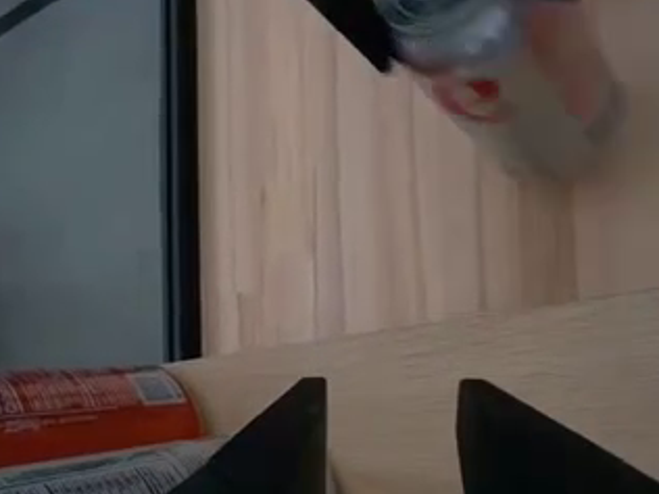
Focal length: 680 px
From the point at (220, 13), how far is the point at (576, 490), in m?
About 0.500m.
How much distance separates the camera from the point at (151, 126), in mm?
About 1956mm from the camera.
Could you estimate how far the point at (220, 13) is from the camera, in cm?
Roughly 51.3cm from the viewpoint.
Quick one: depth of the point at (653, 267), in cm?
Looks like 30.7cm.
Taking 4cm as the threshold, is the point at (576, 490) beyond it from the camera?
Yep
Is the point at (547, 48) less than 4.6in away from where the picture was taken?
Nope
